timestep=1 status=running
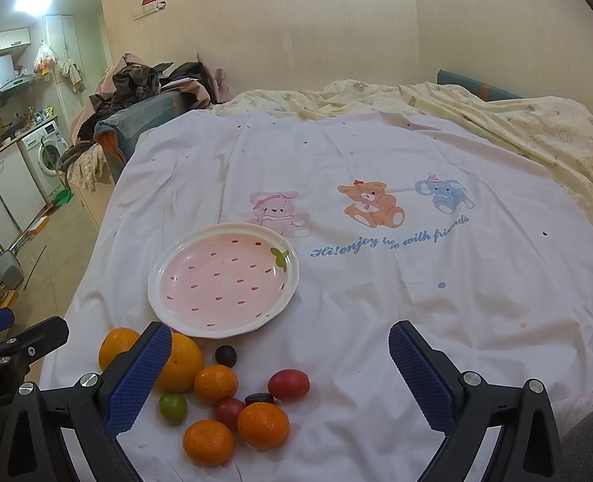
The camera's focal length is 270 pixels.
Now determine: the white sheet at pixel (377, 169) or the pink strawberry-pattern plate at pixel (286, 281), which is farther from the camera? The white sheet.
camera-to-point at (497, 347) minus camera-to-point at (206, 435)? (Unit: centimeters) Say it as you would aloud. Six centimetres.
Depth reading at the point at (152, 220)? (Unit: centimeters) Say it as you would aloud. Forty-three centimetres.
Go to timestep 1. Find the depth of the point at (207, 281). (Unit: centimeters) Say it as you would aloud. Thirty-four centimetres.
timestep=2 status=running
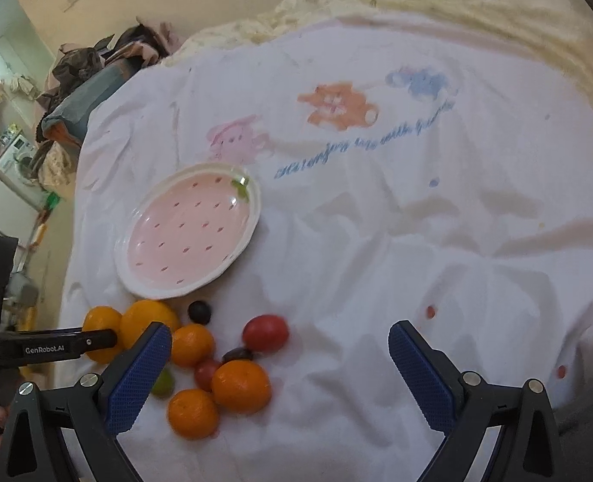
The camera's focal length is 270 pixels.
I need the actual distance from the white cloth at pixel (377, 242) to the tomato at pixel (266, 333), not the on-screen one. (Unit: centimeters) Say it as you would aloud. Thirteen centimetres.
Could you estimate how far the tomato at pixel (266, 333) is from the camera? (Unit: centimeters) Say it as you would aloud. Twenty centimetres.
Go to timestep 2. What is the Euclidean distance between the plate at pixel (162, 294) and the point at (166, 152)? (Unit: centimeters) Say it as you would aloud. Twenty-nine centimetres.
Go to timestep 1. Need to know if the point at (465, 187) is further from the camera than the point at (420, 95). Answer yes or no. No.
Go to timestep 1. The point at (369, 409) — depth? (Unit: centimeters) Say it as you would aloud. Nineteen centimetres.
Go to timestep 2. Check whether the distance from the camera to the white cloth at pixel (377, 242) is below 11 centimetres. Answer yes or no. No.
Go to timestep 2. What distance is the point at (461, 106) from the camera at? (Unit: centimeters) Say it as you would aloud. Twenty-eight centimetres.
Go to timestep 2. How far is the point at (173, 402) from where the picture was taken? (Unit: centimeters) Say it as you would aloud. Seventeen centimetres.
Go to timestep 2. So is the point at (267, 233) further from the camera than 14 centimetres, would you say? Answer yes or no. Yes.
